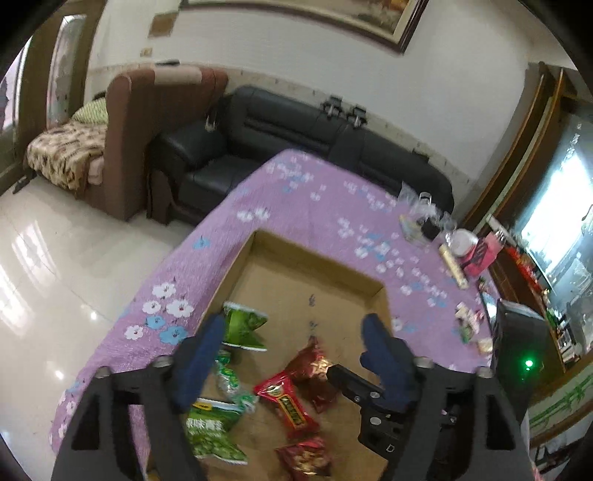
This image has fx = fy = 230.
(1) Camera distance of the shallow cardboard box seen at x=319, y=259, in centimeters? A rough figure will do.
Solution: Estimated at 30 cm.
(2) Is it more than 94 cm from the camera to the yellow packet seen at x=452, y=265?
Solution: No.
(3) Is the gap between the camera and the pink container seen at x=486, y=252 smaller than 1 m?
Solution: Yes.
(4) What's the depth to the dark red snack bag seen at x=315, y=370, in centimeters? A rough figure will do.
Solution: 19 cm.
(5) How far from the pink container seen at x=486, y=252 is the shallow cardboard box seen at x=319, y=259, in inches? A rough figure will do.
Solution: Somewhere around 22 in.
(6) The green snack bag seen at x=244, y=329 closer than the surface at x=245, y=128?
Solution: Yes.
